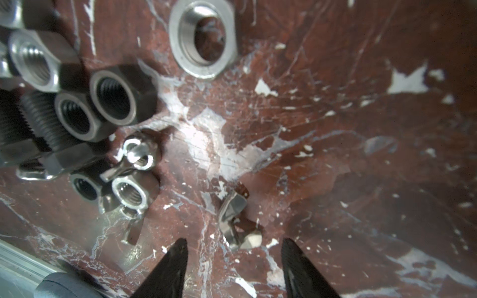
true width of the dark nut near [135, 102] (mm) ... 27
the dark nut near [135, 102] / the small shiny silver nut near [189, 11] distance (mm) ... 39
